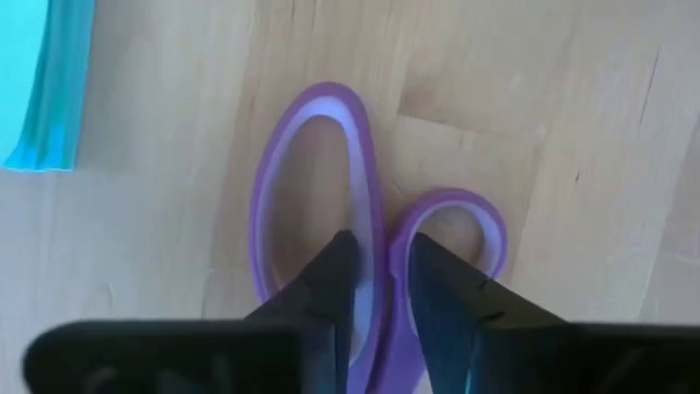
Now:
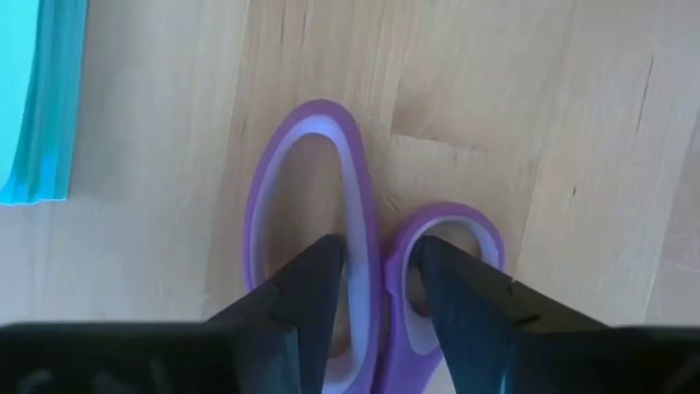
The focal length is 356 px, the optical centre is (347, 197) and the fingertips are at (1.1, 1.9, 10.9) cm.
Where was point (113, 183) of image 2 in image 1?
[118, 154]
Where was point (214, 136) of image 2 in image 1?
[222, 113]
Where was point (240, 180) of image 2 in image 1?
[244, 156]
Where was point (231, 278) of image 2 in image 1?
[235, 258]
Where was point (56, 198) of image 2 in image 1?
[63, 168]
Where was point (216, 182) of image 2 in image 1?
[221, 158]
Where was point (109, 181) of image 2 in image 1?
[114, 152]
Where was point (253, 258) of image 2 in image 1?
[259, 240]
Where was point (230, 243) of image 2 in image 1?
[232, 220]
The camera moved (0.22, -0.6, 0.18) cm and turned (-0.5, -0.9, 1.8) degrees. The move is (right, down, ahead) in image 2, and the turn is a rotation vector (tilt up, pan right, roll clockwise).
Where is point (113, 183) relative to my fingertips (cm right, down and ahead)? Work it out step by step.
Same point in image 1: (118, 154)
Lens distortion: small
Without the rotation = (118, 154) rotated by (0.5, 0.9, -1.8) degrees = (124, 158)
Shift in y = 158 - 183 = -25 px
Pixels from centre = 158 - 197 = -39 px
Depth = (focal length × move down - pixels from centre × move ahead) / shift = (356 × (-0.6) - (-39) × 0.18) / (-25) = (-213.6 - (-7.02)) / (-25) = -206.58 / (-25) = 8.3 cm
Right of the camera = (x - centre x) × depth / focal length = (113 - 347) × 8.3 / 356 = -5.5 cm
Down from the camera = (y - centre y) × depth / focal length = (183 - 197) × 8.3 / 356 = -0.3 cm
Offset = (right, down, depth) - fingertips = (-5.5, -0.3, 8.3) - (1.1, 1.9, 10.9) = (-6.6, -2.2, -2.6) cm
Between the fingers? no
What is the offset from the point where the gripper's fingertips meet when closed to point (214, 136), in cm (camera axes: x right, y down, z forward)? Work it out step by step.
Same point in image 1: (222, 113)
Lens distortion: small
Without the rotation = (222, 113) rotated by (0.5, 0.9, -1.8) degrees = (225, 114)
Shift in y = 114 - 136 = -22 px
Pixels from centre = 114 - 197 = -83 px
Depth = (focal length × move down - pixels from centre × move ahead) / shift = (356 × (-0.6) - (-83) × 0.18) / (-22) = (-213.6 - (-14.94)) / (-22) = -198.66 / (-22) = 9.0 cm
Right of the camera = (x - centre x) × depth / focal length = (214 - 347) × 9.0 / 356 = -3.4 cm
Down from the camera = (y - centre y) × depth / focal length = (136 - 197) × 9.0 / 356 = -1.5 cm
Offset = (right, down, depth) - fingertips = (-3.4, -1.5, 9.0) - (1.1, 1.9, 10.9) = (-4.5, -3.4, -1.9) cm
Between the fingers? no
